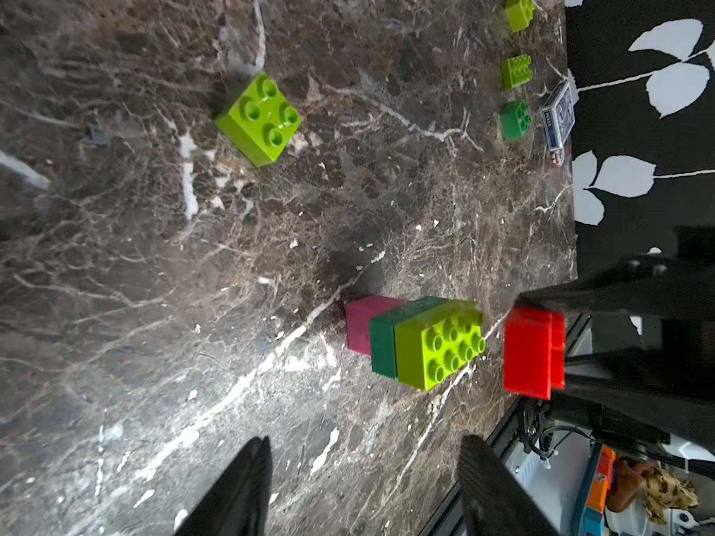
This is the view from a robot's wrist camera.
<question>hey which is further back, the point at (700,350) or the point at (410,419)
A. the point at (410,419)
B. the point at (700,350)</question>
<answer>A. the point at (410,419)</answer>
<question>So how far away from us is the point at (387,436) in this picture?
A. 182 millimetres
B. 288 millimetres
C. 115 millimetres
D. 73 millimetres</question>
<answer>B. 288 millimetres</answer>
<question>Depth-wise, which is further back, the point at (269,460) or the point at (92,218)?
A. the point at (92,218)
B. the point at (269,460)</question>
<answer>A. the point at (92,218)</answer>
